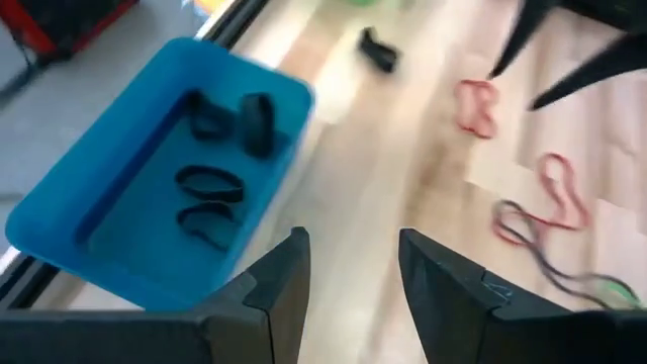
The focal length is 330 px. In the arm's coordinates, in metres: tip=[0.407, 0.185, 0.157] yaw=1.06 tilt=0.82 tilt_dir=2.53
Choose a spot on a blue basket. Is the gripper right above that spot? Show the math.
Blue basket: at (153, 203)
Spot straight below the gripper: (317, 302)
Offset right in the image ≈ -0.136 m
Offset up in the image ≈ 0.073 m
Image right, in the arm's axes = (cos(yaw), sin(yaw)) = (cos(1.06), sin(1.06)) = (0.489, 0.872)
Image up, in the arm's axes = (-sin(yaw), cos(yaw)) = (-0.872, 0.489)
Move = offset right · image right + offset up · image up = -0.136 · (0.489, 0.872) + 0.073 · (-0.872, 0.489) = (-0.130, -0.083) m
Target = tip + move = (0.407, 0.185) + (-0.130, -0.083) = (0.277, 0.102) m
Distance to move = √((-0.130)² + (-0.083)²) = 0.154 m
Lined up (within 0.02 m)? 0.154 ≥ 0.02, so no
